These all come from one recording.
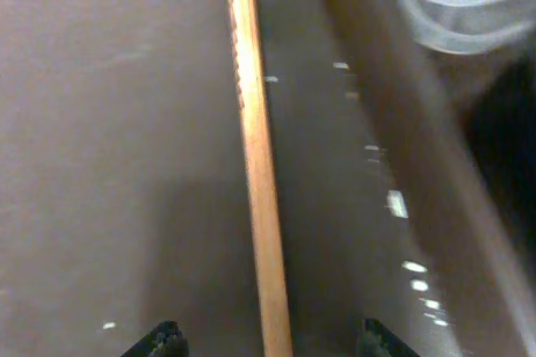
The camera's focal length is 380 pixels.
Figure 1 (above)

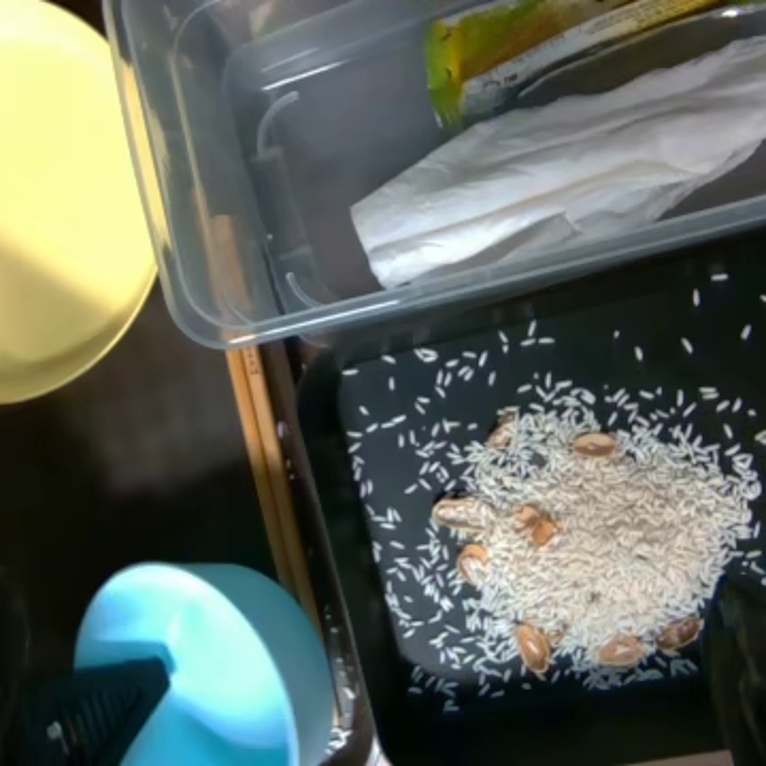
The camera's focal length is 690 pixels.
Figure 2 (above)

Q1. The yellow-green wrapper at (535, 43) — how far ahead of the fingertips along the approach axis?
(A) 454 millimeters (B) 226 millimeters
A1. B

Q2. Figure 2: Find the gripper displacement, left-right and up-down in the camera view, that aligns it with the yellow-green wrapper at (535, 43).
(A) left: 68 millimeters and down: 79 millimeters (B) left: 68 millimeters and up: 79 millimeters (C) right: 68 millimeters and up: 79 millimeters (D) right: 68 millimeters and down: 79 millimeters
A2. C

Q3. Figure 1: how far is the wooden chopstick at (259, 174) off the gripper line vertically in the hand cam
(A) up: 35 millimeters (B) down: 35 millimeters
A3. A

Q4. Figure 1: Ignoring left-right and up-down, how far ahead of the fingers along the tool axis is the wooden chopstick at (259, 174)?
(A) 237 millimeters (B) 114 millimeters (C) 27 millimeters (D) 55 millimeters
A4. C

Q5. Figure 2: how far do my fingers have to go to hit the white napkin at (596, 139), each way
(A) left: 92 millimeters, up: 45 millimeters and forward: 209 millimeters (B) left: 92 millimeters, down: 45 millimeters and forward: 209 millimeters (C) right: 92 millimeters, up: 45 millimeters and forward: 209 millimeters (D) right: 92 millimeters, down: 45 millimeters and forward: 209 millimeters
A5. C

